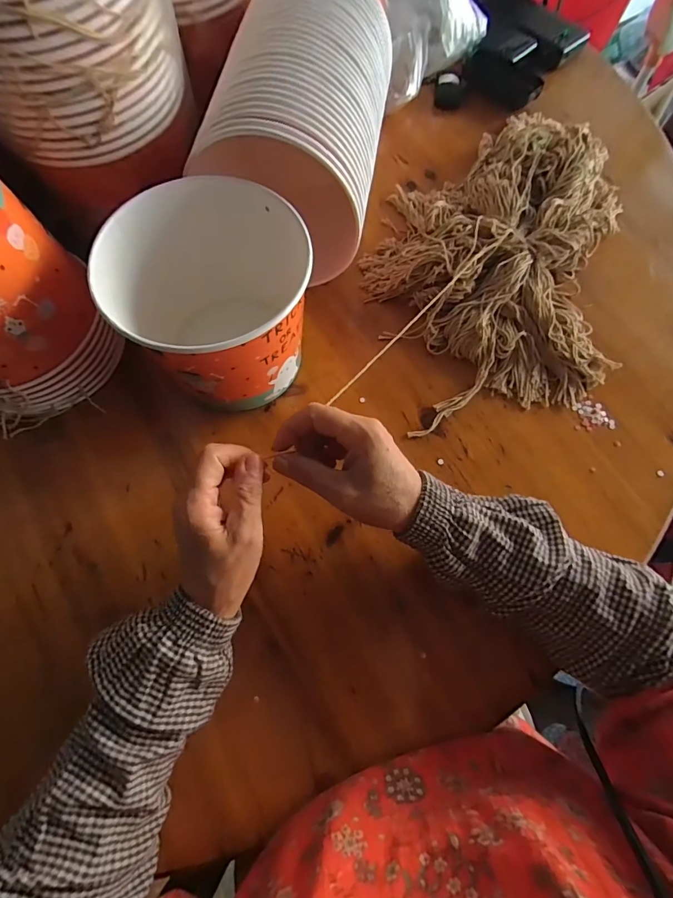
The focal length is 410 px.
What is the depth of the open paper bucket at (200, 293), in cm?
36.8
